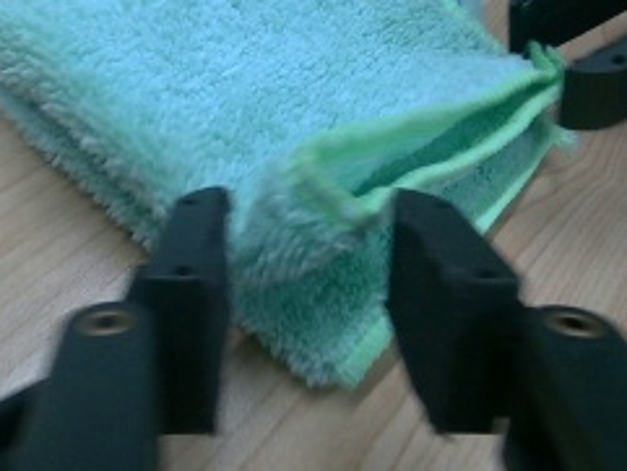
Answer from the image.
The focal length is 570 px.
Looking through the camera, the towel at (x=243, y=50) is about 5.9 inches away.
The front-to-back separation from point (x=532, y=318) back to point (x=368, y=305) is 1.7 inches.
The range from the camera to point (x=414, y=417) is 4.9 inches.
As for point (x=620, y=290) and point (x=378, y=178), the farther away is point (x=620, y=290).
